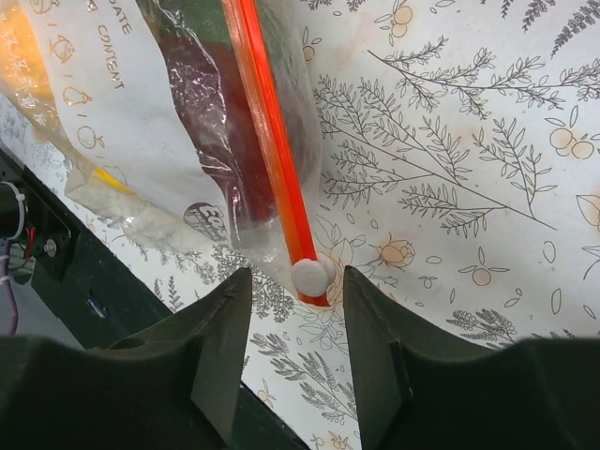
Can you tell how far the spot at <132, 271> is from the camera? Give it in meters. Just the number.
0.337
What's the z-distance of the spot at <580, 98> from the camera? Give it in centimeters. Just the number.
16.8
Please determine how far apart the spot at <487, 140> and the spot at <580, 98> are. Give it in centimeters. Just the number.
4.1
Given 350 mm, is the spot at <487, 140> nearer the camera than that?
Yes.
